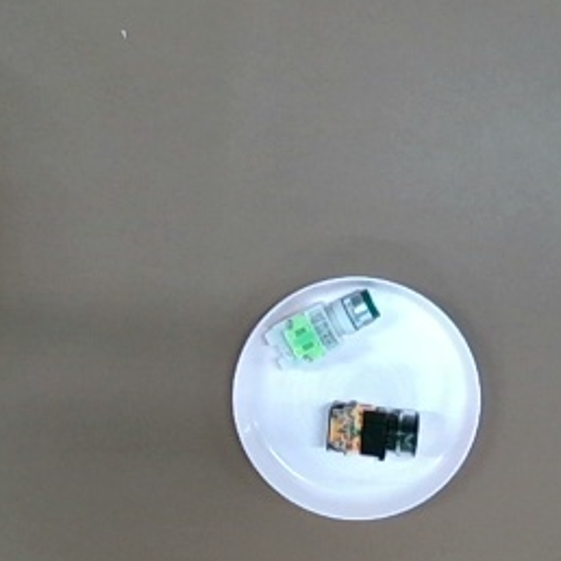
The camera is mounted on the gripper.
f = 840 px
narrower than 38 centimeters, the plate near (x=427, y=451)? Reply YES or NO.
YES.
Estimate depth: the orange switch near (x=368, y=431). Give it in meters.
0.617
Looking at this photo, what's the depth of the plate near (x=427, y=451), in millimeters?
641
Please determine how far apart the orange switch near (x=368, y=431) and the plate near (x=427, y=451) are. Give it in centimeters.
5.4
